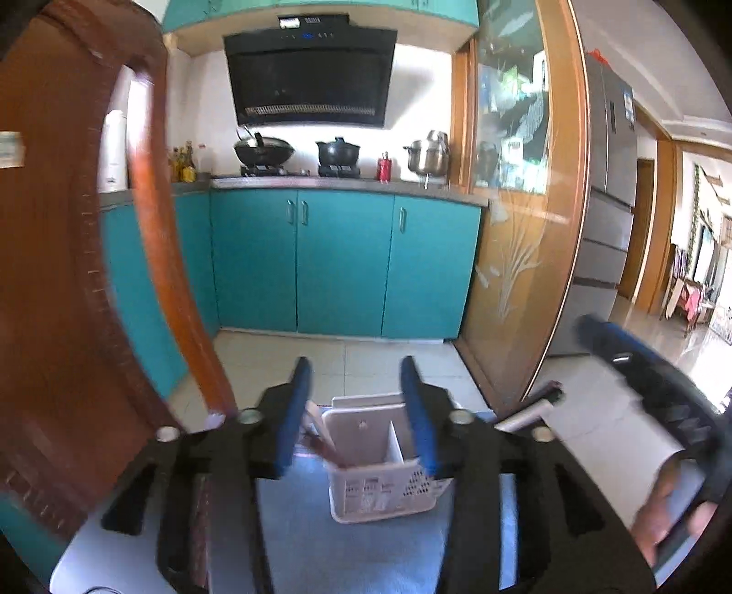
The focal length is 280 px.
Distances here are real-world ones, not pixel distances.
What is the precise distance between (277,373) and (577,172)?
4.493 feet

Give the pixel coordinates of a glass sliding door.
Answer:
[517,229]

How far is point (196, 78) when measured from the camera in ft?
4.152

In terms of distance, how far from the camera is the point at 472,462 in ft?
0.201

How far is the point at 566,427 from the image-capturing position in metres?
0.881

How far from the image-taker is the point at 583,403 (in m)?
1.007

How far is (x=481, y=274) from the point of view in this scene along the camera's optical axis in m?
1.292

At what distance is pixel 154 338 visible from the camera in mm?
806

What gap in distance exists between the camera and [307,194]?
3.841 ft

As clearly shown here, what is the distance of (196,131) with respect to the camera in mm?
1414

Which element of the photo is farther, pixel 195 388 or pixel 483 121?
pixel 483 121

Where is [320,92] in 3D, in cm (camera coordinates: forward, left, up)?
(127.6, 18.7, 114.4)

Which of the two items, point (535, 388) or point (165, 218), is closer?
point (165, 218)

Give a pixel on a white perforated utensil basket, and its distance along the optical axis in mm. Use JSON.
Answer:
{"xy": [382, 485], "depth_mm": 224}

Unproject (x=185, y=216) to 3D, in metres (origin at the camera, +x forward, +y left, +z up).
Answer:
(0.953, 0.679, 0.315)

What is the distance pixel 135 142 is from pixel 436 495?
507mm

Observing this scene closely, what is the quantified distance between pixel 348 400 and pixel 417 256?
1.109m

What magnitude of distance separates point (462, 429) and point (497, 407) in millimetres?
1164

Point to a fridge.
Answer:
(609, 206)

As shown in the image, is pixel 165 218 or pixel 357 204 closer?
pixel 165 218
